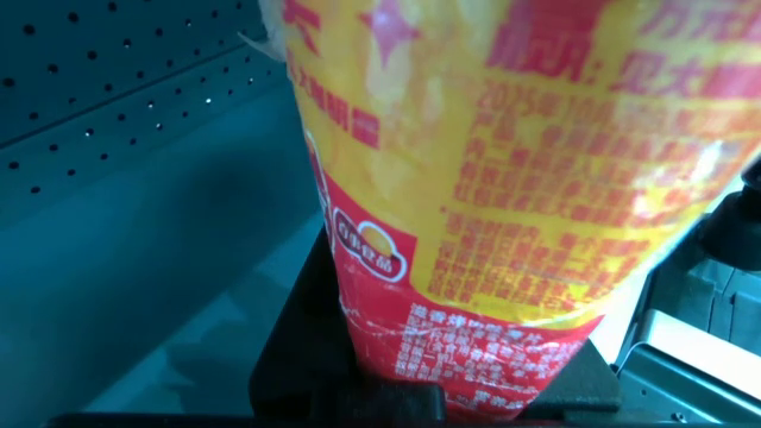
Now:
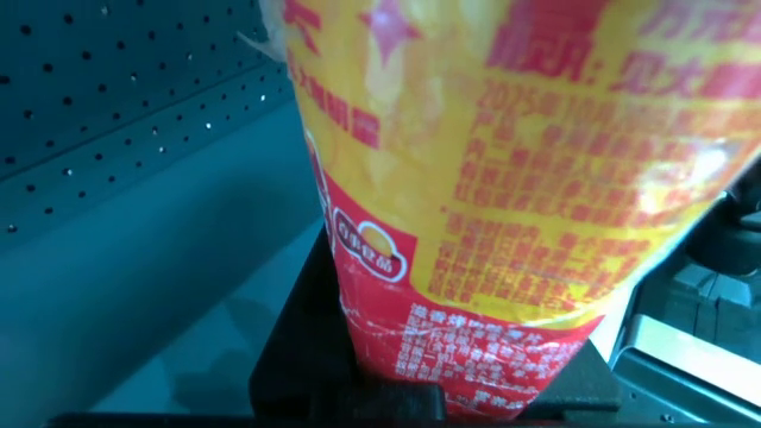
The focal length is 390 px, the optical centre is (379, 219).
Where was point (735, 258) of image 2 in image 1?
[752, 253]
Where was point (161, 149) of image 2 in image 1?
[157, 125]
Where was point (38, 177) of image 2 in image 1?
[22, 153]
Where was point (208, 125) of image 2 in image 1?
[209, 100]
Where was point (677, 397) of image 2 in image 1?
[689, 395]
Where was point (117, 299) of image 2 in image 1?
[111, 287]
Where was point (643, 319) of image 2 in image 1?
[656, 314]
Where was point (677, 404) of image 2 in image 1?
[689, 402]
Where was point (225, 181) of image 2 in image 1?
[226, 161]
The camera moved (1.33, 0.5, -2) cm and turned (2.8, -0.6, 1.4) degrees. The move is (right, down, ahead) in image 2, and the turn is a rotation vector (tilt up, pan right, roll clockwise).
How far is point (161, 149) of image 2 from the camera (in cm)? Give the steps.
Same point in image 1: (157, 125)
Lens distortion: small
With the camera's turn undone = (157, 125) rotated by (-2.8, 0.6, -1.4) degrees = (163, 151)
Disparity in x = 163 - 161 = 2 px, too small to triangulate
Depth ~ 34.6 cm
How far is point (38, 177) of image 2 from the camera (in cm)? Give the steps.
Same point in image 1: (22, 153)
Lens distortion: small
With the camera's turn undone = (22, 153) rotated by (-2.8, 0.6, -1.4) degrees = (30, 182)
Disparity in x = 30 - 38 = -8 px, too small to triangulate
Depth ~ 28.1 cm
